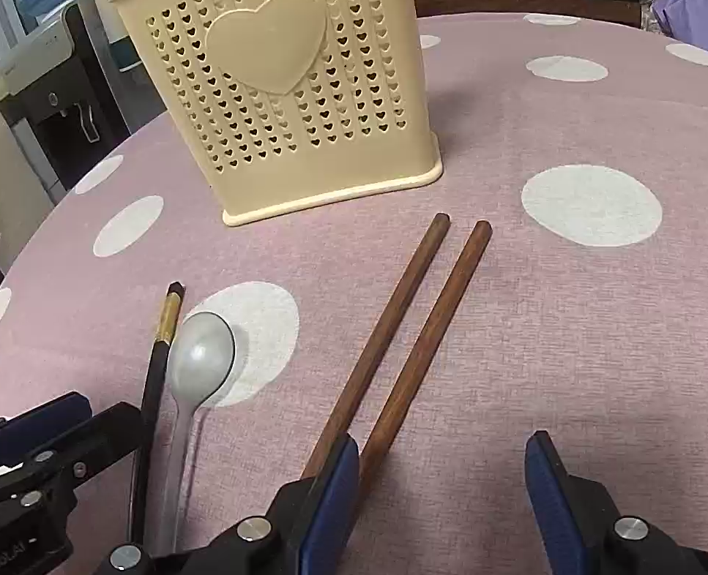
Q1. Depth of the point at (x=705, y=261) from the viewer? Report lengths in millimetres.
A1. 152 millimetres, roughly.

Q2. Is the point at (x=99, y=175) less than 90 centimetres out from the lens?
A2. Yes

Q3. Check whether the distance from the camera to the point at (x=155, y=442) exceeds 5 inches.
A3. Yes

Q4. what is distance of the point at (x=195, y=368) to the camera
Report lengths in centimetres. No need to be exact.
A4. 18 centimetres, roughly.

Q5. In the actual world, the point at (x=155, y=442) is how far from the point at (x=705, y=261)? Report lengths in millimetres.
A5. Just about 251 millimetres.

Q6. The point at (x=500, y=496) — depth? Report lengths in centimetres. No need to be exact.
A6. 12 centimetres or so.

